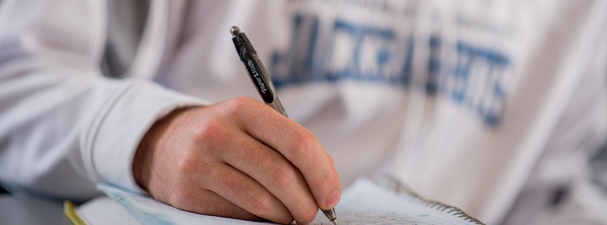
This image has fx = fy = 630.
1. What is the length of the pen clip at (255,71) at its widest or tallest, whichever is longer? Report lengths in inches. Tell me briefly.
About 1.7 in.
